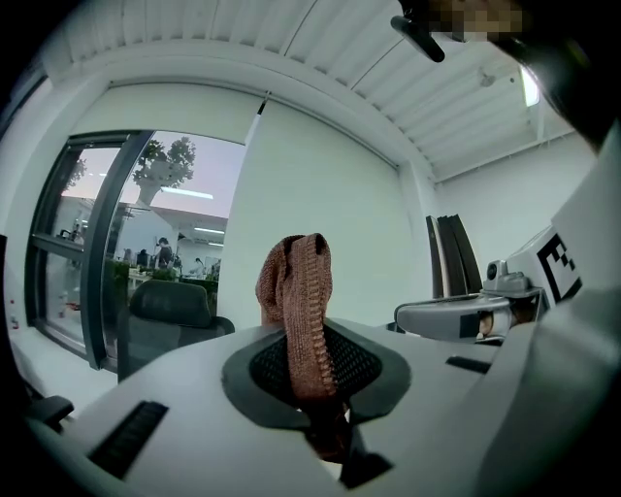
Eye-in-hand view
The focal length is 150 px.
**Let me know the depth of the spot at (277,187).**
0.89 metres, roughly.

**Is the separation between the spot at (364,129) and the camera under 2 metres? True or false?**
true

**Depth estimate for the spot at (407,289), please.**
That's 1.38 metres.

**Need depth of the spot at (384,196) from the camera.**
The depth is 1.44 metres.

**Which is further off, the spot at (359,240) or the spot at (440,239)?**
Looks like the spot at (440,239).

**The spot at (369,303): less than 0.4 metres from camera? True or false?**
false

**How far is the spot at (364,129) to the spot at (440,239)?**
About 1.53 metres.

